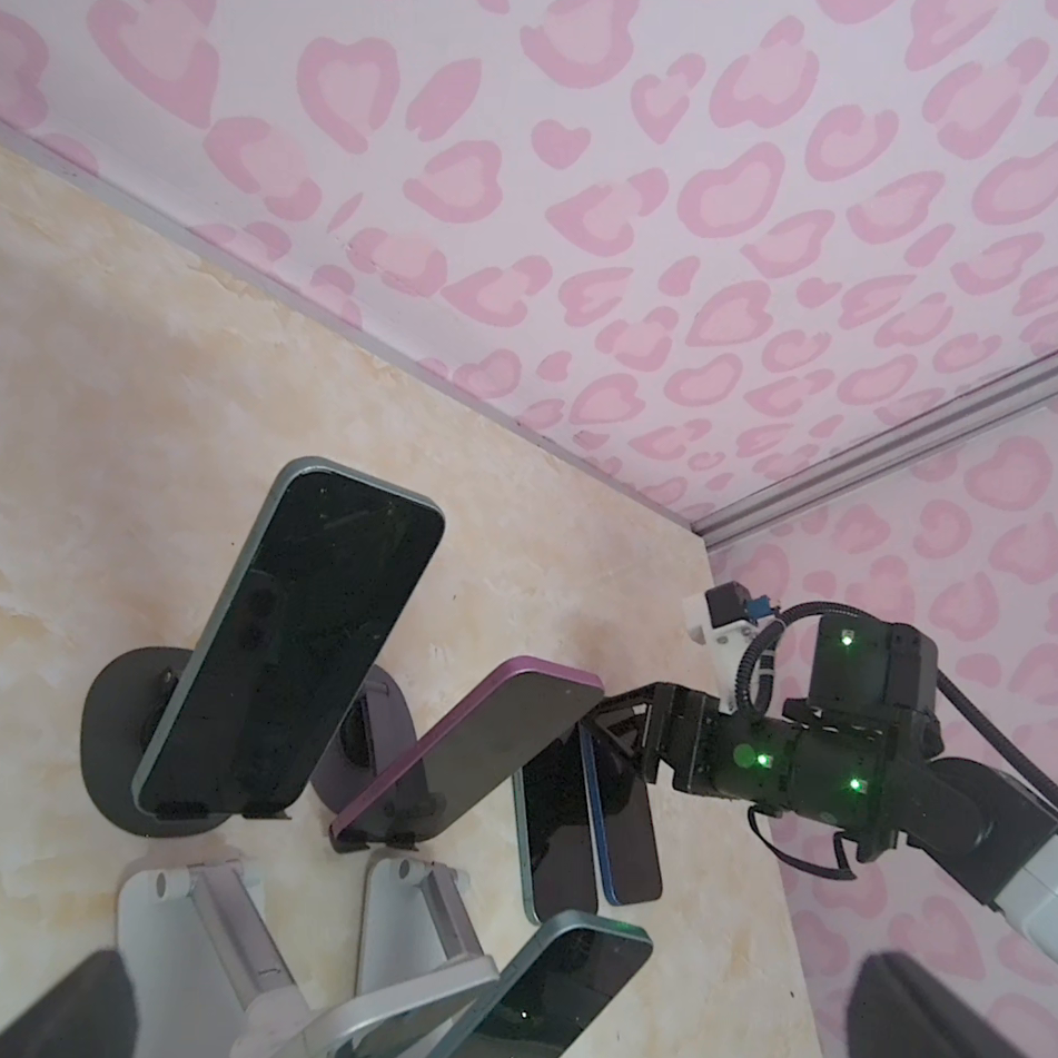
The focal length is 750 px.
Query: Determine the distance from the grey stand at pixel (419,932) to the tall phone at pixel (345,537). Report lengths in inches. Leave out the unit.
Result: 9.4
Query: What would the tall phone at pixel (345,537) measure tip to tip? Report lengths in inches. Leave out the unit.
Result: 5.7
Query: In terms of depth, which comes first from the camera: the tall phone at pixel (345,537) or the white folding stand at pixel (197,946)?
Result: tall phone
